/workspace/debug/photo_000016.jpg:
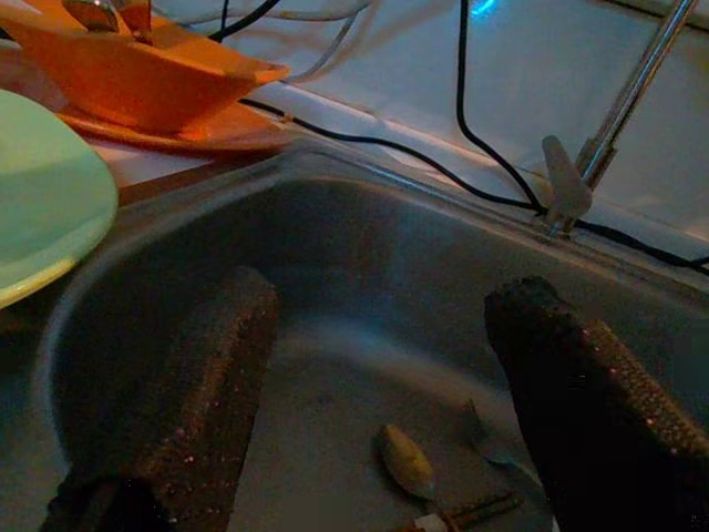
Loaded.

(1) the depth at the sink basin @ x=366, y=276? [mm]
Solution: The picture puts the sink basin @ x=366, y=276 at a depth of 423 millimetres.
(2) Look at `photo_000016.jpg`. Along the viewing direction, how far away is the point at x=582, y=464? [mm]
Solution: The depth of the point at x=582, y=464 is 67 millimetres.
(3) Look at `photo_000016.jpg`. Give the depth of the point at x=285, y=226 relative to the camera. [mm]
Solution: The picture puts the point at x=285, y=226 at a depth of 350 millimetres.
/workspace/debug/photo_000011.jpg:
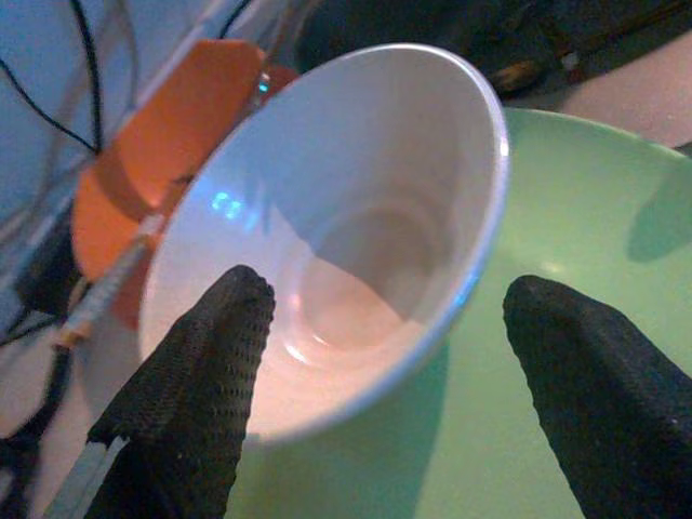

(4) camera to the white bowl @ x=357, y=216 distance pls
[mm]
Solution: The distance between the lens and the white bowl @ x=357, y=216 is 210 millimetres.
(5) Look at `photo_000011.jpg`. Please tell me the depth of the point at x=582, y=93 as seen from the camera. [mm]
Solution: The point at x=582, y=93 is at a depth of 207 millimetres.
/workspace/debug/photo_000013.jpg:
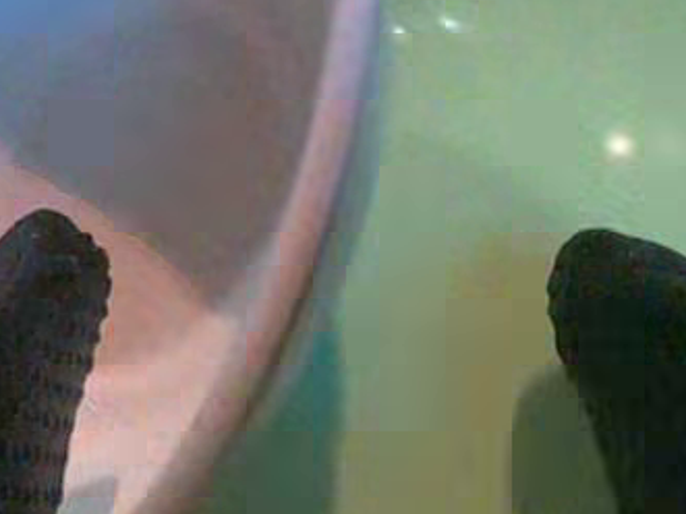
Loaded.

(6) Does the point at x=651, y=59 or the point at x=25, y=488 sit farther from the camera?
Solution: In terms of distance to the camera, between the point at x=651, y=59 and the point at x=25, y=488 the larger belongs to the point at x=651, y=59.
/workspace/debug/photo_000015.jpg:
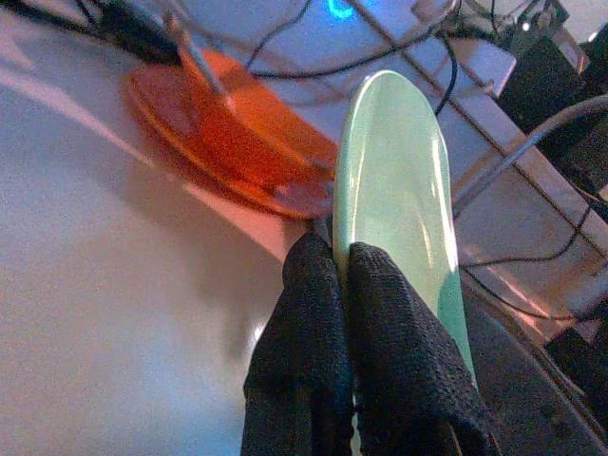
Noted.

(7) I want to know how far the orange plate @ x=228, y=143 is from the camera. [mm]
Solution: Measured from the camera, the orange plate @ x=228, y=143 is 309 millimetres away.
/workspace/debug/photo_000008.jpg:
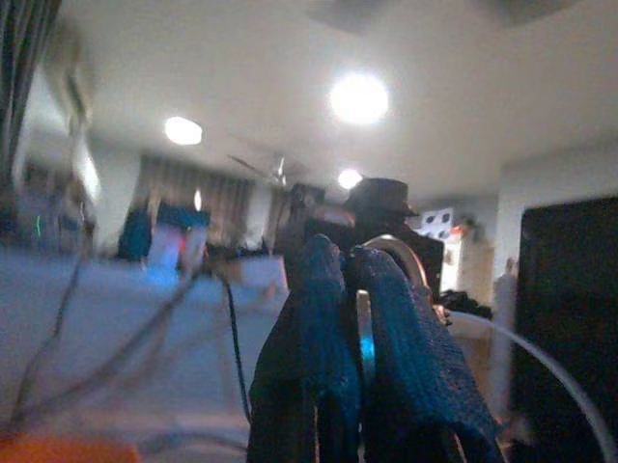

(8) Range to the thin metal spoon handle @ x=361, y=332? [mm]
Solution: The camera sees the thin metal spoon handle @ x=361, y=332 at a depth of 65 millimetres.
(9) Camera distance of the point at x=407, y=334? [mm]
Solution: The point at x=407, y=334 sits 65 millimetres from the camera.
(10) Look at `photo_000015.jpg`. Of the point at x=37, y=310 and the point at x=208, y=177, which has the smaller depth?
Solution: For the point at x=37, y=310 versus the point at x=208, y=177, closer to the camera is the point at x=37, y=310.
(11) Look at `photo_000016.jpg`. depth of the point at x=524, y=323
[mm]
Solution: From the lens, the point at x=524, y=323 is about 85 millimetres away.
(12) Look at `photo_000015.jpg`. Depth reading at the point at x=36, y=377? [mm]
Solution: The z-distance from the camera to the point at x=36, y=377 is 128 millimetres.
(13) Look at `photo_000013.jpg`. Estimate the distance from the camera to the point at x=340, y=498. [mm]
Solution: The distance from the camera to the point at x=340, y=498 is 121 millimetres.
